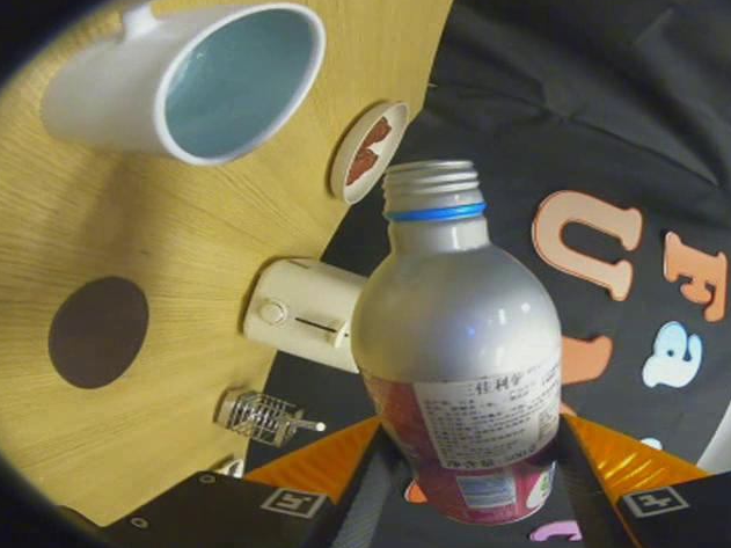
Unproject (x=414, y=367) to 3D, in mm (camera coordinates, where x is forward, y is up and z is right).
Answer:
(96, -28, 12)

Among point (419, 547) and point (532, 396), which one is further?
point (419, 547)

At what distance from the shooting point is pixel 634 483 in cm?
6.8

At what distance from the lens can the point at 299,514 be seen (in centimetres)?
7.3

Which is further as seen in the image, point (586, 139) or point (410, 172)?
point (586, 139)

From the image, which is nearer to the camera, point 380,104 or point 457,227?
point 457,227

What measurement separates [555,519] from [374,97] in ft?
3.507

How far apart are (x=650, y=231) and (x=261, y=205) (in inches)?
32.79

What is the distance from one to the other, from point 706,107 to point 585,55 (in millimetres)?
310

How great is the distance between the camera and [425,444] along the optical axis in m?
0.106

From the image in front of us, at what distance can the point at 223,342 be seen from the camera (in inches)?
17.73

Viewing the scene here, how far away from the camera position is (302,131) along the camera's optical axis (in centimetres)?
39.9

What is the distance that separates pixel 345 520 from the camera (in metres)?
0.080

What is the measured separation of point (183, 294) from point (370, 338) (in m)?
0.285

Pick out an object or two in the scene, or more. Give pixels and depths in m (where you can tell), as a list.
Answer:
- table (63, 239)
- bottle (457, 343): 0.092 m

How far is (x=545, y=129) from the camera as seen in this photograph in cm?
74.1

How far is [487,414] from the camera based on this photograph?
0.310 feet

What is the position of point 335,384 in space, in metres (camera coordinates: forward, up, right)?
(0.753, -0.255, -0.071)
